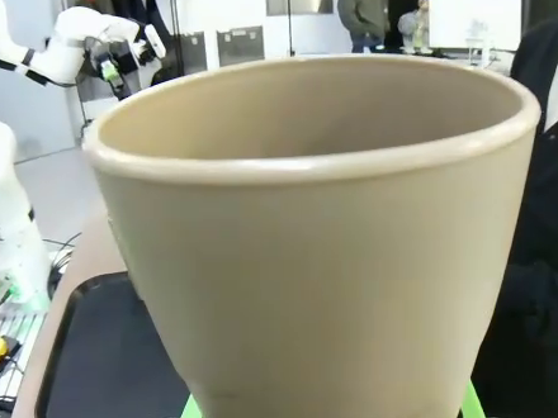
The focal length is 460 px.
the spot at pixel 32,380 distance from the tan cup at 310,291 = 0.67 m
the spot at pixel 398,76 depth value = 0.11 m
closer: the spot at pixel 32,380 or the spot at pixel 395,378 = the spot at pixel 395,378
far object the spot at pixel 46,153 vs the tan cup at 310,291 = the spot at pixel 46,153
the spot at pixel 395,378 to the spot at pixel 292,33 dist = 4.38 m
